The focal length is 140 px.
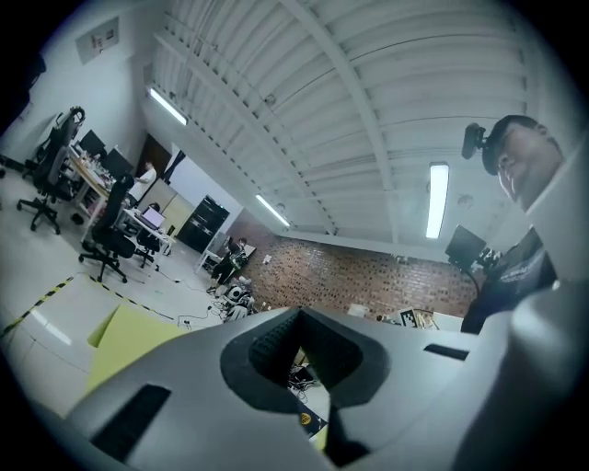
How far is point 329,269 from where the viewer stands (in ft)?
10.106

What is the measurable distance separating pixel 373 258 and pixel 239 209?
28.923ft

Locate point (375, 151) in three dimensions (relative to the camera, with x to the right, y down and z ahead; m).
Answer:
(0.874, -0.967, 1.314)

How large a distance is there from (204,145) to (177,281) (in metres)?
3.188

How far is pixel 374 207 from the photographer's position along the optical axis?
230.6 centimetres

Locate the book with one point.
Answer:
[307,419]

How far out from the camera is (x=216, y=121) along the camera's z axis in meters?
2.102

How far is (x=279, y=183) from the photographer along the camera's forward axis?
3.095 m

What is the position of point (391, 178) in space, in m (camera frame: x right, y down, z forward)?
(1.226, -0.756, 1.545)

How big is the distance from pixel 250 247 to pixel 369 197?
474.8cm

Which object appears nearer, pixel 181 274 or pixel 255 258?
pixel 181 274

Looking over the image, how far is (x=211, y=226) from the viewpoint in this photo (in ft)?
26.536

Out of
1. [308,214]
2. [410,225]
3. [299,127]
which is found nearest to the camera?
[299,127]

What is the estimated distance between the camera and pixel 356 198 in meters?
2.347

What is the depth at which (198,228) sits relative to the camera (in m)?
7.550

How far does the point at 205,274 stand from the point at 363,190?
5.211 metres

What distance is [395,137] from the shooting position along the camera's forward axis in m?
1.200

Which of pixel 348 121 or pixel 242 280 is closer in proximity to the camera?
pixel 348 121
